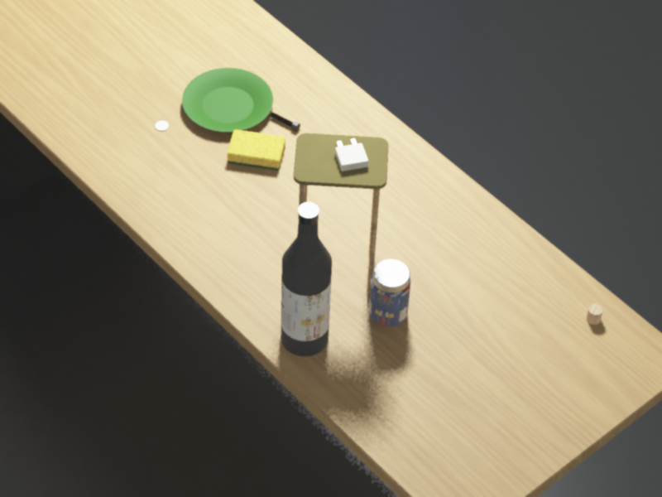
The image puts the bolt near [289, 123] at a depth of 3.08 m.
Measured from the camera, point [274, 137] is 3.03 m away.
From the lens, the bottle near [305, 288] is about 2.63 m away.
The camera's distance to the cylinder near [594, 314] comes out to 2.80 m.
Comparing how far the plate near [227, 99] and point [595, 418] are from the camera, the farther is the plate near [227, 99].
